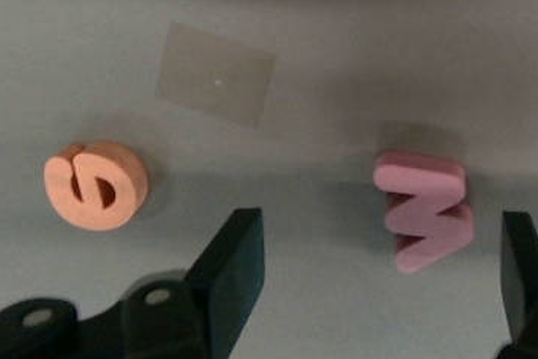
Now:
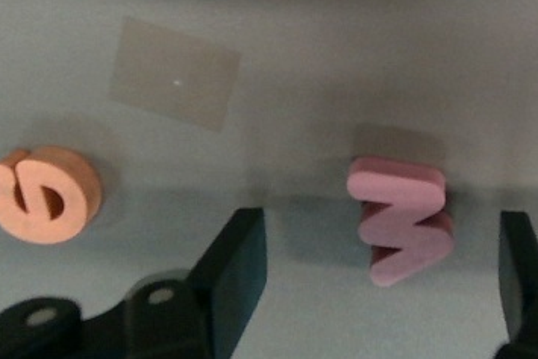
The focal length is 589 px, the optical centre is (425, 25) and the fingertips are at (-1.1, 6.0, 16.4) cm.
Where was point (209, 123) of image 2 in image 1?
[247, 120]
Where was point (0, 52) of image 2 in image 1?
[58, 54]
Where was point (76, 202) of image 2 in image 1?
[126, 192]
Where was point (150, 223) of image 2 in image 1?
[193, 212]
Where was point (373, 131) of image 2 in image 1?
[397, 126]
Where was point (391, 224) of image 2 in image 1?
[415, 215]
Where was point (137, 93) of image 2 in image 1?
[181, 92]
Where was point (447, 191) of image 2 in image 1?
[467, 183]
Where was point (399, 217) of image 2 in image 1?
[422, 207]
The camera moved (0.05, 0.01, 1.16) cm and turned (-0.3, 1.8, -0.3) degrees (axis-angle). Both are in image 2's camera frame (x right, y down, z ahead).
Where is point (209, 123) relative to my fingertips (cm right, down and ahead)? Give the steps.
In image 1: (247, 120)
Lens distortion: small
With the camera's turn undone = (247, 120) rotated by (0.3, -1.8, 0.3) degrees = (226, 117)
Parallax in x = 226 − 209 = 17 px
Pixels from centre = 226 − 425 = -199 px
Depth = (focal length × move right − pixels from centre × move ahead) ÷ parallax = (589 × 0.05 − (-199) × 1.16) ÷ 17 = (29.45 − (-230.84)) ÷ 17 = 260.29 ÷ 17 = 15.3 cm
Right of the camera = (x − centre x) × depth ÷ focal length = (209 − 425) × 15.3 ÷ 589 = -5.6 cm
Down from the camera = (y − centre y) × depth ÷ focal length = (123 − 25) × 15.3 ÷ 589 = 2.5 cm
From the fingertips = (right, down, depth) − fingertips = (-5.6, 2.5, 15.3) − (-1.1, 6.0, 16.4) = (-4.5, -3.5, -1.1) cm
Would the fingertips close on that exact spot? no
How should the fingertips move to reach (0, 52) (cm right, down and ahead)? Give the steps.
In image 1: (58, 54)
Lens distortion: small
With the camera's turn undone = (58, 54) rotated by (0.3, -1.8, 0.3) degrees = (32, 49)
Parallax in x = 32 − 0 = 32 px
Pixels from centre = 32 − 425 = -393 px
Depth = (focal length × move right − pixels from centre × move ahead) ÷ parallax = (589 × 0.05 − (-393) × 1.16) ÷ 32 = (29.45 − (-455.88)) ÷ 32 = 485.33 ÷ 32 = 15.2 cm
Right of the camera = (x − centre x) × depth ÷ focal length = (0 − 425) × 15.2 ÷ 589 = -11.0 cm
Down from the camera = (y − centre y) × depth ÷ focal length = (52 − 25) × 15.2 ÷ 589 = 0.7 cm
From the fingertips = (right, down, depth) − fingertips = (-11.0, 0.7, 15.2) − (-1.1, 6.0, 16.4) = (-9.9, -5.3, -1.2) cm
Would the fingertips close on that exact spot? no
